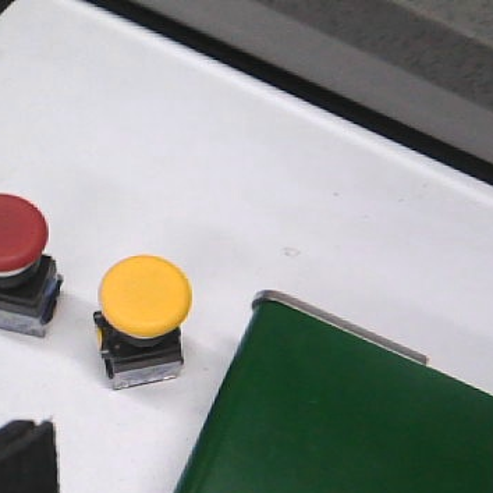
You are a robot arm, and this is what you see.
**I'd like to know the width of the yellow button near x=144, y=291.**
Around 0.037 metres

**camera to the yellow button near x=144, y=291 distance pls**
Around 0.282 metres

